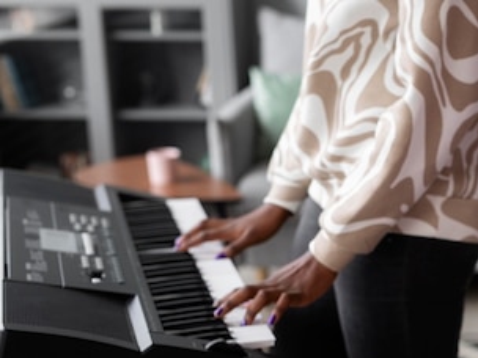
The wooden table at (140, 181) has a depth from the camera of 4.51 m.
